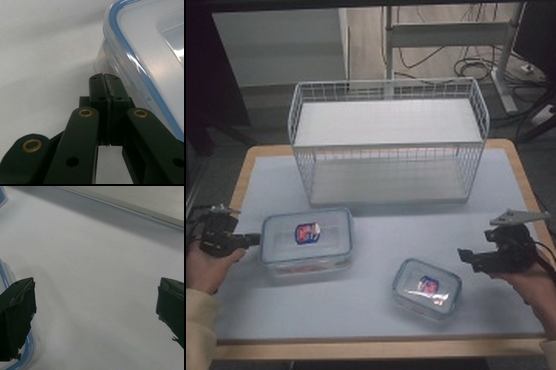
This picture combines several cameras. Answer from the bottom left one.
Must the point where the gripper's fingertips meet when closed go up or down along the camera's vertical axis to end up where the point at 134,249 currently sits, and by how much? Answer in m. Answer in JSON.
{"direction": "up", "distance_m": 0.045}

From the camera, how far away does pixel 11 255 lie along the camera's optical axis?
233 millimetres

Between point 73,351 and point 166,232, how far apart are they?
197 millimetres

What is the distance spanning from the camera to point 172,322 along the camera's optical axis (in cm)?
8.5

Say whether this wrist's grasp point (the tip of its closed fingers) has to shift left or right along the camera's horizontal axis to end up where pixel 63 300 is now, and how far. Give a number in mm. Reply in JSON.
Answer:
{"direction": "left", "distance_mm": 36}

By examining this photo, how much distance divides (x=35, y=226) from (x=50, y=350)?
0.186m

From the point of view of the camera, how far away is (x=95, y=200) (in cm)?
27.7

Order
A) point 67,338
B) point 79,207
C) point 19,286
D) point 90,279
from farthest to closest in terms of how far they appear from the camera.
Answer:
1. point 79,207
2. point 90,279
3. point 67,338
4. point 19,286

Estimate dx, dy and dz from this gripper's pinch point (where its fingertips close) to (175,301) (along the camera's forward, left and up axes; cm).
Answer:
(-3.1, -3.8, -0.5)

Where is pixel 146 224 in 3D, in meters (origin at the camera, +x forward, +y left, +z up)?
(0.247, -0.079, 0.077)

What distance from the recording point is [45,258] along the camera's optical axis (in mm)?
228

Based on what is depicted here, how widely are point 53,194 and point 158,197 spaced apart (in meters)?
0.175

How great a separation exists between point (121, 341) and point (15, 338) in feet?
0.422

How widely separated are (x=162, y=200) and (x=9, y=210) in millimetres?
249

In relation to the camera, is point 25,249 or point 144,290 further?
point 25,249

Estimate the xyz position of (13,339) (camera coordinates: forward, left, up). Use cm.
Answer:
(6.7, 3.3, -2.6)

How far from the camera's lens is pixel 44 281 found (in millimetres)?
211

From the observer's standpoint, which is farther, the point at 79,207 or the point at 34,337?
the point at 79,207

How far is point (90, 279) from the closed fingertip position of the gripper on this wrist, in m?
0.097

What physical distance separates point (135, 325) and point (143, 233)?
130 mm

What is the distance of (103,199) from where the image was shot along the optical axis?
0.880 feet

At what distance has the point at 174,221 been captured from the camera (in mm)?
234

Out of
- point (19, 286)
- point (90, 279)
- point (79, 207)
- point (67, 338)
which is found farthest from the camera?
point (79, 207)

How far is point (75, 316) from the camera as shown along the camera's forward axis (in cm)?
18.8

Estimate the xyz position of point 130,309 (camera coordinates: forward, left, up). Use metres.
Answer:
(0.189, -0.043, -0.035)

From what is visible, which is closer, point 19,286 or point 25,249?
point 19,286

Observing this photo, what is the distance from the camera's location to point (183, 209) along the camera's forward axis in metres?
0.237
